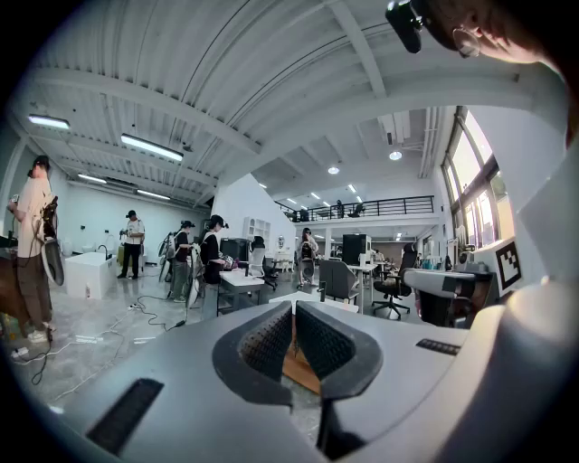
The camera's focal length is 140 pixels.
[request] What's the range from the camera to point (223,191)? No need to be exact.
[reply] 10 feet
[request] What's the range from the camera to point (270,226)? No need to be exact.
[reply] 17 feet
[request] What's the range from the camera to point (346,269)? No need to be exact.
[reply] 4 feet
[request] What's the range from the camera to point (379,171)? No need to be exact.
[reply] 19 feet
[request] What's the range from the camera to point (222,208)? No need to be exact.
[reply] 10 feet
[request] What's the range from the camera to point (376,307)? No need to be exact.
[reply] 7 feet
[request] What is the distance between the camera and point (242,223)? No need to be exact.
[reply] 14 feet
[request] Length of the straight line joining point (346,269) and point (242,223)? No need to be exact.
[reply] 12 feet
